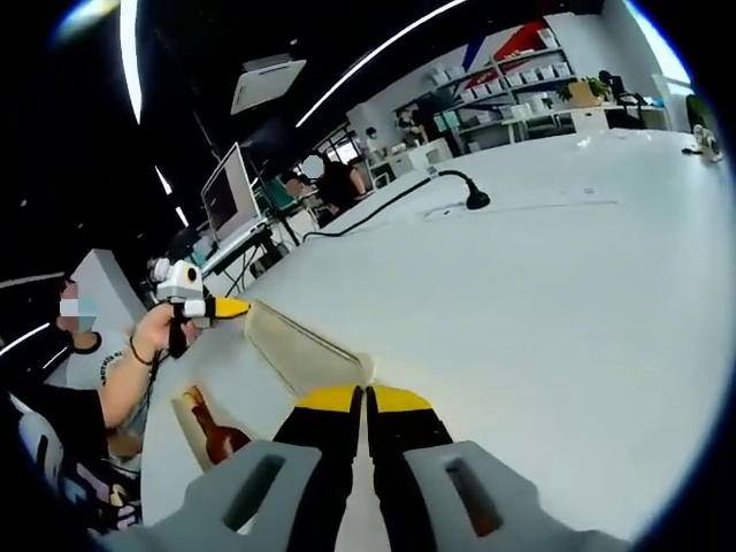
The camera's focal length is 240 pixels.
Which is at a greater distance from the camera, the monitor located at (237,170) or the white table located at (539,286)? the monitor
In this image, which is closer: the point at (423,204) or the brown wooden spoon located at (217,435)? the brown wooden spoon located at (217,435)
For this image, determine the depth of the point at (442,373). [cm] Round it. 13 cm
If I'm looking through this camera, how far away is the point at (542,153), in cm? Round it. 39 cm
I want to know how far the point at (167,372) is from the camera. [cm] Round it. 38 cm
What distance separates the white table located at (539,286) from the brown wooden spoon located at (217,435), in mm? 265 mm
